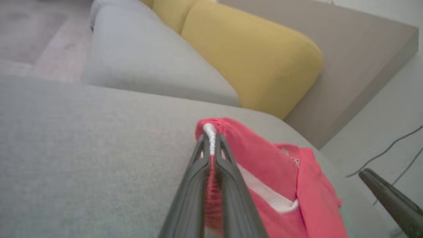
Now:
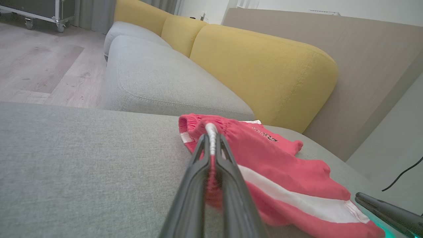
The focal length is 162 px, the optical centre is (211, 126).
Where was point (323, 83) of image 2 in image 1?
[307, 71]
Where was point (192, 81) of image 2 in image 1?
[179, 61]
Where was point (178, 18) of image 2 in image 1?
out of view
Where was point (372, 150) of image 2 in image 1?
[346, 138]
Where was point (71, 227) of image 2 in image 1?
[54, 178]
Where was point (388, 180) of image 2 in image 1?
[357, 166]
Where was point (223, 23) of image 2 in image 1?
[218, 1]
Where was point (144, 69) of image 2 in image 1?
[130, 45]
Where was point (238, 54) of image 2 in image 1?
[229, 35]
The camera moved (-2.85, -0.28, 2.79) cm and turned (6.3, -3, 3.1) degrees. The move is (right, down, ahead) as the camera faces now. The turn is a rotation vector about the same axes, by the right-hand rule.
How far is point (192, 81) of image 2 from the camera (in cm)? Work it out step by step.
Same point in image 1: (179, 61)
Lens distortion: small
With the camera's turn undone = (179, 61) rotated by (-6.3, 3, -3.1) degrees = (186, 83)
Parallax in x = 186 - 192 = -6 px, too small to triangulate
Depth ~ 62.2 cm
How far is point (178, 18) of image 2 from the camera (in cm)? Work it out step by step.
Same point in image 1: out of view, so can't triangulate
Depth ~ 184.7 cm
